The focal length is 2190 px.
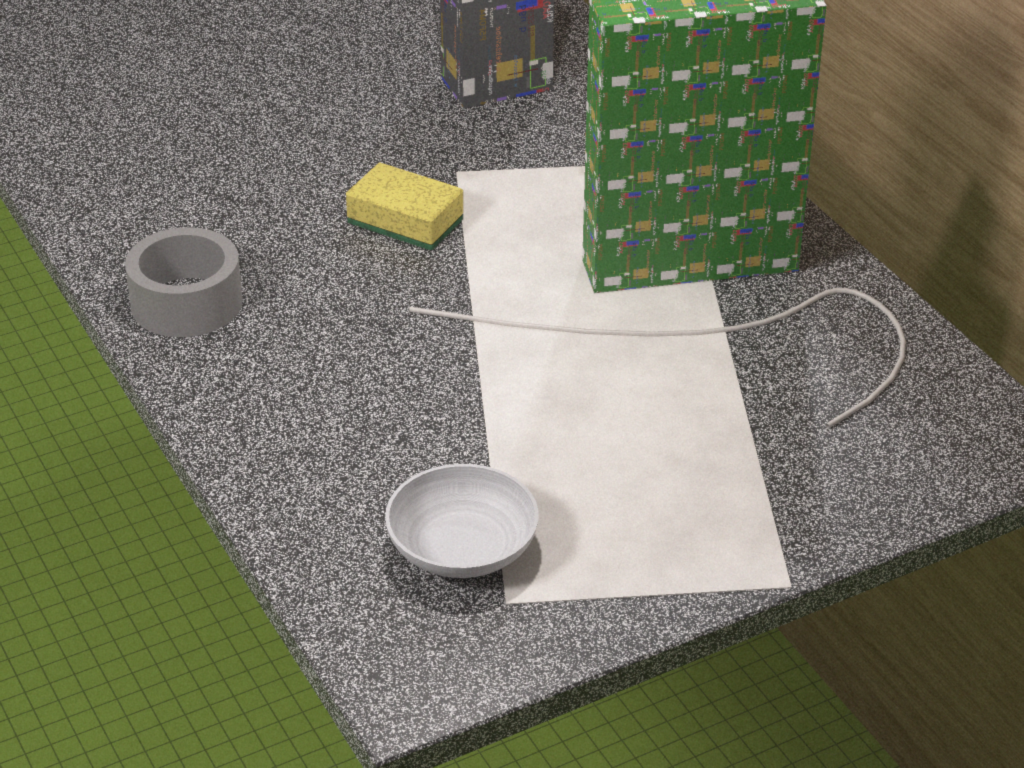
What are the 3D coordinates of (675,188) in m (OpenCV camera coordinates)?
(0.143, -0.172, 1.920)

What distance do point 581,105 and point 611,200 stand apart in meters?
0.34

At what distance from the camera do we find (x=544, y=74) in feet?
7.33

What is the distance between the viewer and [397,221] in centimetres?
202.7

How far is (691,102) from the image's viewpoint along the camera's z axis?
1866mm

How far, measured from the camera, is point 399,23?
2.35m

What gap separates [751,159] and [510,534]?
0.43 meters

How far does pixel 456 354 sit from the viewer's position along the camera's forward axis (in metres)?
1.91

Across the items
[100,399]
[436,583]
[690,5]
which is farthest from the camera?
[100,399]

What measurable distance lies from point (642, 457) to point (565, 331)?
179 mm

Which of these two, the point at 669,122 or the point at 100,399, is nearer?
the point at 669,122

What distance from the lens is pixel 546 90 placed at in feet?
7.37

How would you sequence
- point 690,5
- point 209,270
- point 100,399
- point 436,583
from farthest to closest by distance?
point 100,399, point 209,270, point 690,5, point 436,583

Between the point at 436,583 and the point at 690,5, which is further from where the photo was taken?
the point at 690,5

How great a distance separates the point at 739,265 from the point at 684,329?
0.311 feet

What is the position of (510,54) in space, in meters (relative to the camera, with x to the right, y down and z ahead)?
(-0.002, -0.332, 2.202)

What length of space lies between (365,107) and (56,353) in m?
1.20

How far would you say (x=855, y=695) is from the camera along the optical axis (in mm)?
2695

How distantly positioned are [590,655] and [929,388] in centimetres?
43.5

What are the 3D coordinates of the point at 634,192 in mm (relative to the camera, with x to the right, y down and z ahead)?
(107, -168, 1914)

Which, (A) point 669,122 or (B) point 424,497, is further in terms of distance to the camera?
(A) point 669,122

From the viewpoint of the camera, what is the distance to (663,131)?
1880mm

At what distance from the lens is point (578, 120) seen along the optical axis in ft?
7.23
